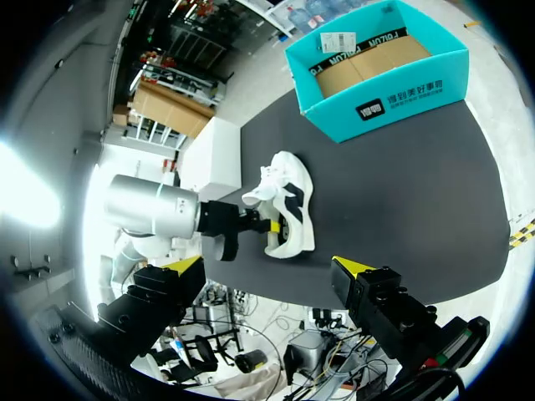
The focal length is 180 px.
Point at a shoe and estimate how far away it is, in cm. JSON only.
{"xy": [285, 187], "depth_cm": 43.5}
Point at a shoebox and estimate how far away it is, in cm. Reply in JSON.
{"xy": [379, 66], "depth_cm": 31.7}
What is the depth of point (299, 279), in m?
0.439
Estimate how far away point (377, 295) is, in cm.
6.0
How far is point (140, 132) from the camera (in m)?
4.033
